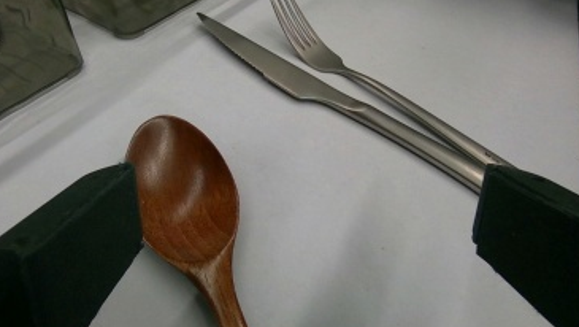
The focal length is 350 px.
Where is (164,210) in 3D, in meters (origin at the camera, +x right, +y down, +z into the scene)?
(-0.049, 0.018, 0.132)

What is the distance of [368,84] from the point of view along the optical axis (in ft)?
0.676

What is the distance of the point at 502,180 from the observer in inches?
3.08

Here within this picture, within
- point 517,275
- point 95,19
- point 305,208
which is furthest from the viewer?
point 95,19

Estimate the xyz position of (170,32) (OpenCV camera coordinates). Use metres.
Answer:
(-0.077, -0.085, 0.217)

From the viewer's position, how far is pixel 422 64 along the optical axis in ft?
0.771

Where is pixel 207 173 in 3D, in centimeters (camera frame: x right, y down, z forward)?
(-3.5, 0.4, 14.4)

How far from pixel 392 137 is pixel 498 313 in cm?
8.9

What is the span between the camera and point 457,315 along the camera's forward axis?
0.133 m

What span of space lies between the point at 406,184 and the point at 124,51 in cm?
17.6

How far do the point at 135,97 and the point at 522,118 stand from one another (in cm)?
22.7

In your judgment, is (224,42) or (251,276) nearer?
(251,276)

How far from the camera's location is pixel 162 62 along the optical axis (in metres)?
0.198

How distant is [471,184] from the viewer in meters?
0.170

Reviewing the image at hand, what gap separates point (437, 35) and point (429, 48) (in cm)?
2.3

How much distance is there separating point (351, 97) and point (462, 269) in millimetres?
102

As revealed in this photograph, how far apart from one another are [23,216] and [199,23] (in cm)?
15.8

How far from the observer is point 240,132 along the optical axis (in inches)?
6.83

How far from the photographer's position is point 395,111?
0.200 meters

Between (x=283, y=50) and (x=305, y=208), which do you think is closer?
(x=305, y=208)

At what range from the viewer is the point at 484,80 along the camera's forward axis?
0.234 meters

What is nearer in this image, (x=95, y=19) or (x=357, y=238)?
(x=357, y=238)

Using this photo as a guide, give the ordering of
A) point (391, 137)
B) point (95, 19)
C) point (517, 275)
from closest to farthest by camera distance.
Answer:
point (517, 275), point (391, 137), point (95, 19)
